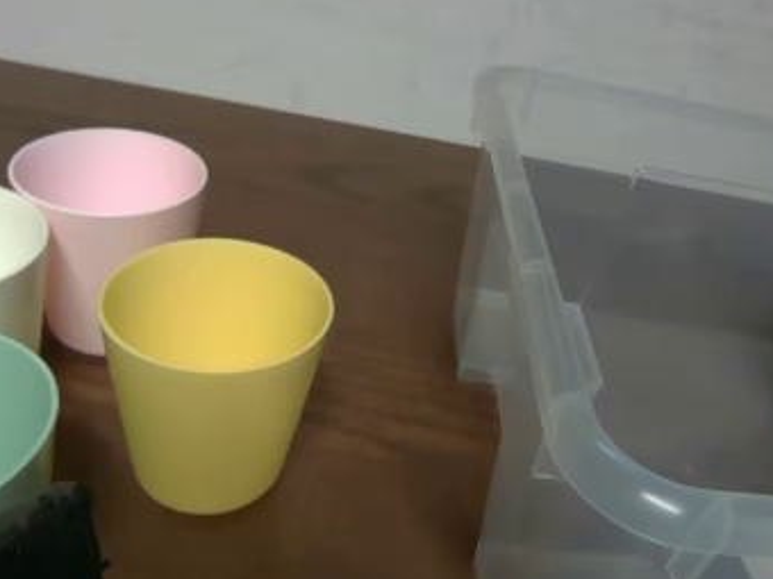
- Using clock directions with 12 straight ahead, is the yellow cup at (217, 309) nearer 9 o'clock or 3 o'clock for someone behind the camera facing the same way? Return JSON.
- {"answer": "9 o'clock"}
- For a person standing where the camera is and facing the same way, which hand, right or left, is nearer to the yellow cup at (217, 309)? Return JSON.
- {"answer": "left"}
